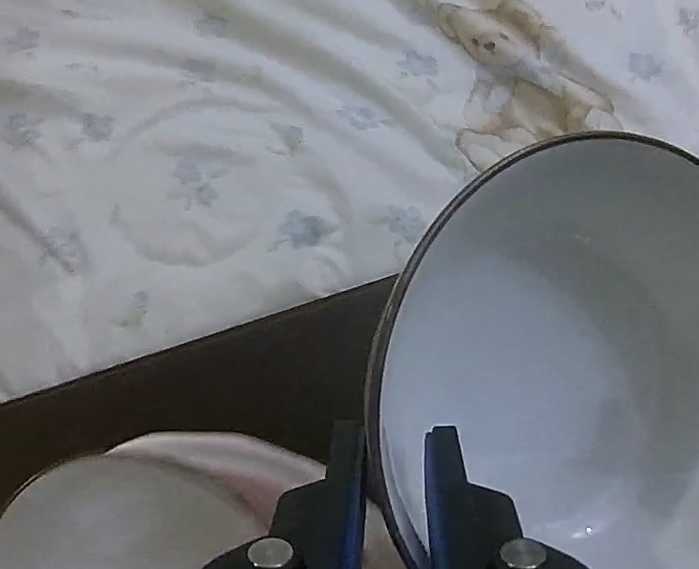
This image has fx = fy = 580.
- So which is further, the spot at pixel [681, 80] or the spot at pixel [329, 499]?
= spot at pixel [681, 80]
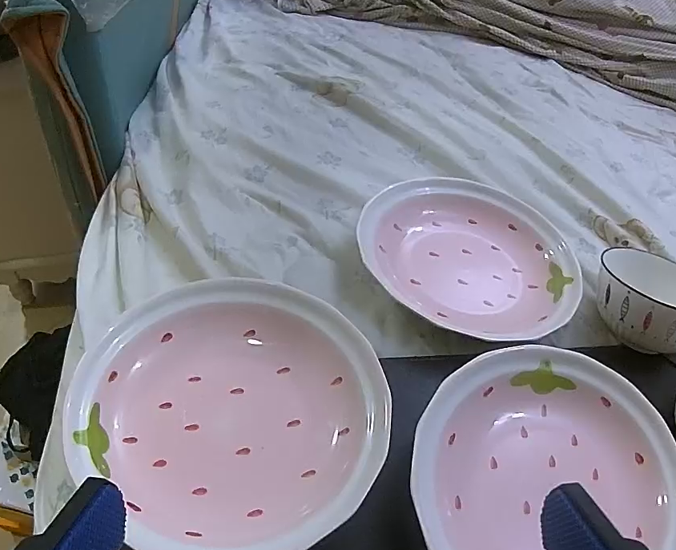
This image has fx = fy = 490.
- So which is further, the spot at pixel [368, 227] or the spot at pixel [581, 30]?
= spot at pixel [581, 30]
